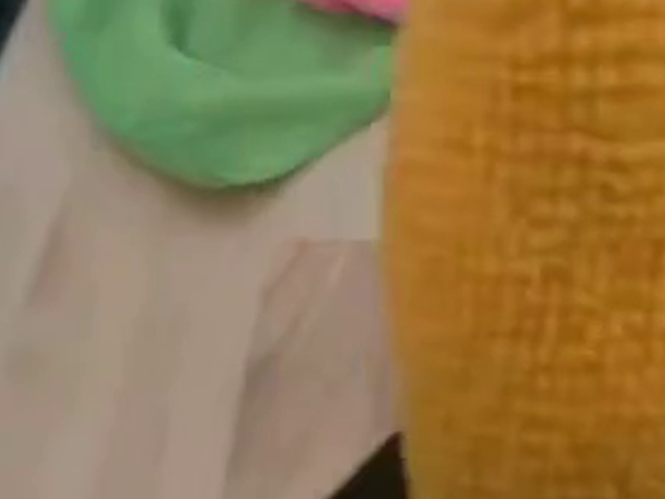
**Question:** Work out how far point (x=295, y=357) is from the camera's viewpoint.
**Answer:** around 28.2 centimetres

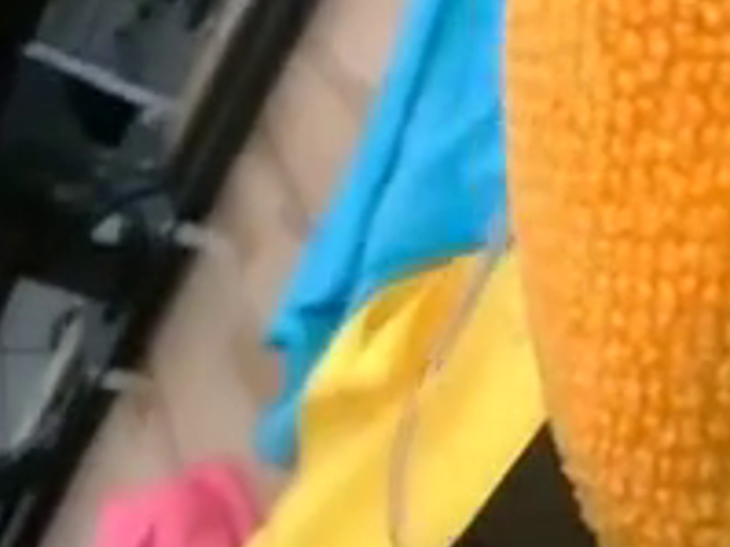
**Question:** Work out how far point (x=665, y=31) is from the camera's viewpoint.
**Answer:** around 6.9 centimetres

